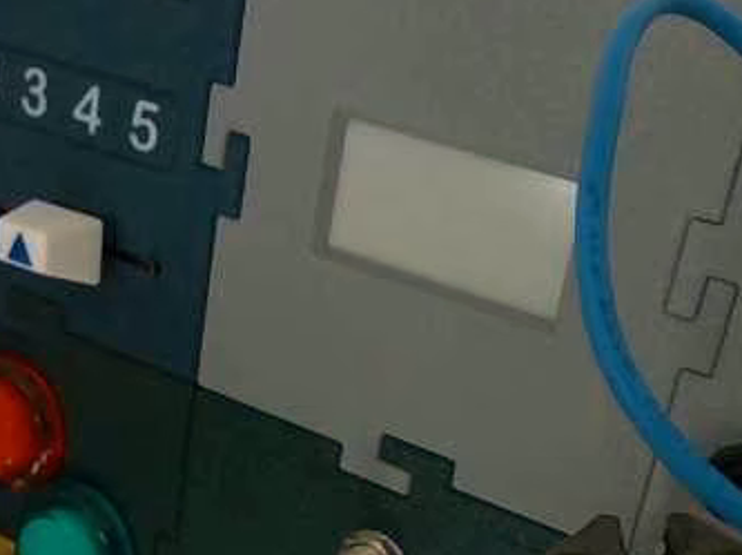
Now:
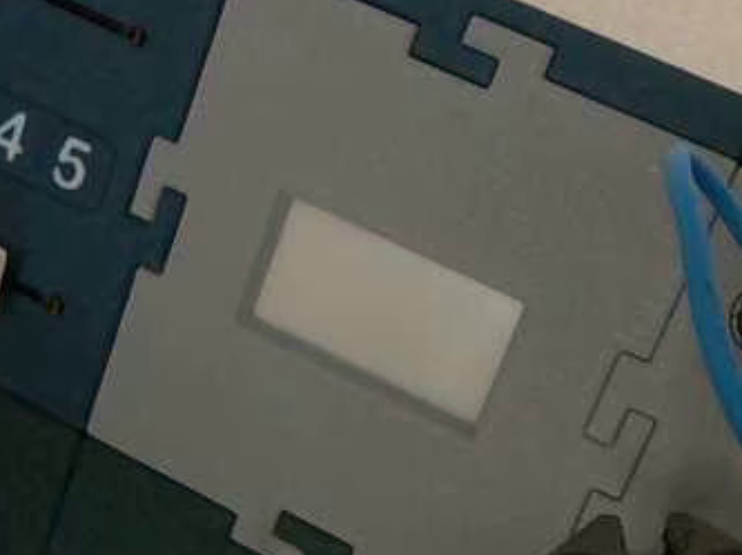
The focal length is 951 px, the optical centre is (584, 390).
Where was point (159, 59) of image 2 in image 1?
[204, 6]
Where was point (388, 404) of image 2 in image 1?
[466, 312]
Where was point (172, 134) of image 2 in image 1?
[227, 79]
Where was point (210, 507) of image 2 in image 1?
[317, 440]
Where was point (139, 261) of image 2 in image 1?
[217, 210]
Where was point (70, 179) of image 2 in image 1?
[145, 141]
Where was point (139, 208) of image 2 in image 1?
[209, 157]
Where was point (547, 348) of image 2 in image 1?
[613, 228]
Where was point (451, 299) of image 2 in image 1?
[511, 194]
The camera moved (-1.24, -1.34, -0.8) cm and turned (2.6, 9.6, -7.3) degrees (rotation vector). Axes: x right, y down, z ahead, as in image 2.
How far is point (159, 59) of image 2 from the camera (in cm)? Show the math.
Match in image 1: (204, 6)
Lens distortion: small
Corrected for the turn = (204, 6) rotated by (-2.6, -9.6, 7.3) degrees = (69, -32)
Shift in y = -32 − 59 = -91 px
Pixels from centre = -32 − 390 = -422 px
Depth = (focal length × move down − pixels from centre × move ahead) / shift = (951 × (-1.34) − (-422) × (-0.8)) / (-91) = (-1274.34 − 337.6) / (-91) = -1611.94 / (-91) = 17.7 cm
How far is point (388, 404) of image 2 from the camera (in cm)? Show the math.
Match in image 1: (466, 312)
Lens distortion: small
Corrected for the turn = (466, 312) rotated by (-2.6, -9.6, 7.3) degrees = (309, 328)
Shift in x = 309 − 388 = -79 px
Pixels from centre = 309 − 584 = -275 px
Depth = (focal length × move right − pixels from centre × move ahead) / shift = (951 × (-1.24) − (-275) × (-0.8)) / (-79) = (-1179.24 − 220) / (-79) = -1399.24 / (-79) = 17.7 cm
